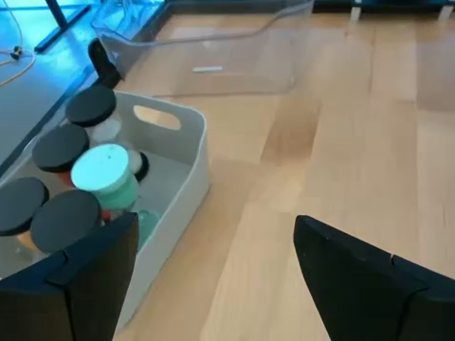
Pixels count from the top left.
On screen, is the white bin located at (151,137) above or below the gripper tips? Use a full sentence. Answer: In the picture, the white bin located at (151,137) is above the gripper tips.
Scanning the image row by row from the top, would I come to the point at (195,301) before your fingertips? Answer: No.
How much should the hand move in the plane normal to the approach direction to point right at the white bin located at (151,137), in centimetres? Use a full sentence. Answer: The alignment correction needed for the white bin located at (151,137) in the gripper's frame is 5.0 cm to the left and 2.3 cm down.
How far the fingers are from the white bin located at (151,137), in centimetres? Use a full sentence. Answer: Right now, the white bin located at (151,137) is 23.9 cm from the gripper tips.
